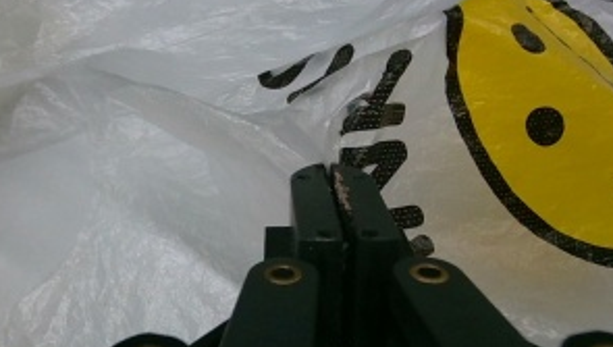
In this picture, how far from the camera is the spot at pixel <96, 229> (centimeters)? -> Roughly 20.0 centimeters.
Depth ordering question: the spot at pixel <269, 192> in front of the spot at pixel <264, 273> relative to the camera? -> No
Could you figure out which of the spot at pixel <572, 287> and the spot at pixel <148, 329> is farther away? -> I'd go with the spot at pixel <148, 329>.
